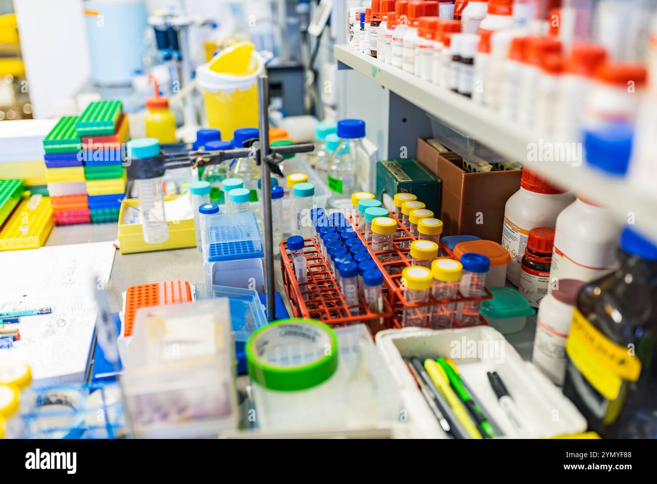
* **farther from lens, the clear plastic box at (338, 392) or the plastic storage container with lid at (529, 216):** the plastic storage container with lid
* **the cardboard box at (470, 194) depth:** 54.1 inches
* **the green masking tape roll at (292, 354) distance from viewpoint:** 40.4 inches
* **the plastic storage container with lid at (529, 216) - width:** 3.2 inches
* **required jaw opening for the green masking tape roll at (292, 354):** 4.5 inches
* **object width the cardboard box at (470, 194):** 6.3 inches
